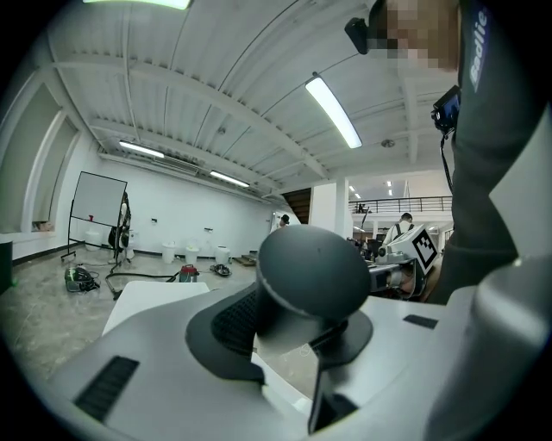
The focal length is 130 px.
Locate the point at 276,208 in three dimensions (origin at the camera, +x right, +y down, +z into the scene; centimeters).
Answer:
(5.2, -51.3, 616.3)

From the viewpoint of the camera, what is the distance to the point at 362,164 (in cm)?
247.5

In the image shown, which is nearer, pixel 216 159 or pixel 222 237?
pixel 216 159

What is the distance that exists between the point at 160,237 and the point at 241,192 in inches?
126.13

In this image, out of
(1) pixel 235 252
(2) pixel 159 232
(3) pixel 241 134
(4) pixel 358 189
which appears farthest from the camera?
(4) pixel 358 189

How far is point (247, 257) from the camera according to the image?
4.940 metres

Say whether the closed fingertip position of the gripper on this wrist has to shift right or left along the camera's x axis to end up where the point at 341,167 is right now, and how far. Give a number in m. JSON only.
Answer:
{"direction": "right", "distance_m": 1.581}

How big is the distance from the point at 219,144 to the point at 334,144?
238.3 centimetres

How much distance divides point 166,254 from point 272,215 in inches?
174.51

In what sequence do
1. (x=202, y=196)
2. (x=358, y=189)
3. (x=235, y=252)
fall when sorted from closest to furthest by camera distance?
(x=202, y=196), (x=235, y=252), (x=358, y=189)

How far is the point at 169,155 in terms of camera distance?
2889 millimetres

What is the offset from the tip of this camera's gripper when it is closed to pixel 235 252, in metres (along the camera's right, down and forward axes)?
(-1.626, 1.284, 4.930)

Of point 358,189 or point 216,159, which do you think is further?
point 358,189

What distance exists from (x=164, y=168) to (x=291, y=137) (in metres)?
3.647

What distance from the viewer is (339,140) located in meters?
2.008

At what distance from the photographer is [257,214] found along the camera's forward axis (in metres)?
5.786

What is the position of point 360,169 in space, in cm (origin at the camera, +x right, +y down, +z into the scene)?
(188.7, -112.7, 251.0)

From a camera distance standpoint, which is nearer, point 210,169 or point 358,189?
point 210,169

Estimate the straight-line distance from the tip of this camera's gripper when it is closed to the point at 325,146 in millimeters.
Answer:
2777

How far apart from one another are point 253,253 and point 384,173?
532.9cm

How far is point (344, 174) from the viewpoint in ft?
9.106

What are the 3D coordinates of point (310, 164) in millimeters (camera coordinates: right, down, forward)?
(745, -1196, 2631)

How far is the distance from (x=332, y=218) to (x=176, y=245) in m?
5.038

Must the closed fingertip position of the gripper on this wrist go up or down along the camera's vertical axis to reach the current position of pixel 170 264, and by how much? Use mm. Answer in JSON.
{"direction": "down", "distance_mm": 1152}

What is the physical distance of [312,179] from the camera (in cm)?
340.7

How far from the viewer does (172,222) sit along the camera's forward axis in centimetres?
352.0

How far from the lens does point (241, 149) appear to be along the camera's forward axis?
269.8 cm
